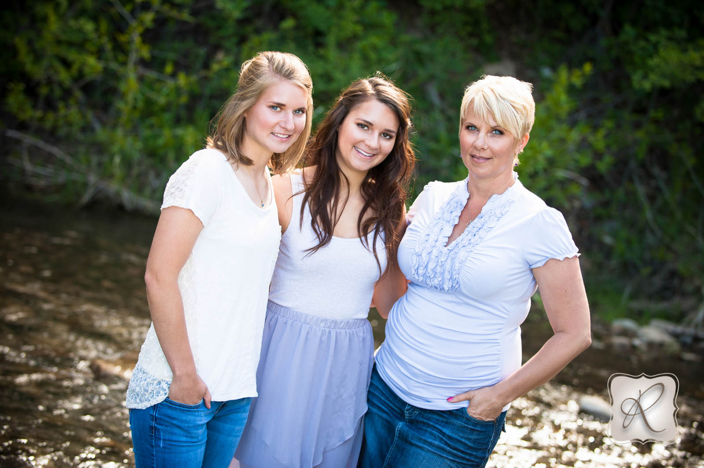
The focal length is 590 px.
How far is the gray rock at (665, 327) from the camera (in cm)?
635.2
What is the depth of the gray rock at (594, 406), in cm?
412.9
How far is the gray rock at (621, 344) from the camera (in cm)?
572.3
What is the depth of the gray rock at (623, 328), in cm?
614.1
